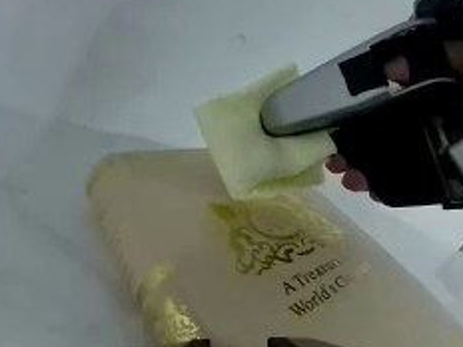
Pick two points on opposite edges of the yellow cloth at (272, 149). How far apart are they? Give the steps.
True size ≈ 6.7 cm
Opposite edges: (246, 91), (289, 187)
Size in pixels = √((289 − 246)² + (187 − 91)²) = 105 px
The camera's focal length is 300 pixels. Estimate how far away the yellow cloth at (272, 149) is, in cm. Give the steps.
Distance from the camera = focal length × true size ÷ size in pixels = 300 × 6.7 ÷ 105 = 19.1 cm
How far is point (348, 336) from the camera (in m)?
0.128
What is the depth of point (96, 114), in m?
0.256
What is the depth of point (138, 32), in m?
0.224
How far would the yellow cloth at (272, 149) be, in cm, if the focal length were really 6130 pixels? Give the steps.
Distance from the camera = focal length × true size ÷ size in pixels = 6130 × 6.7 ÷ 105 = 391.2 cm
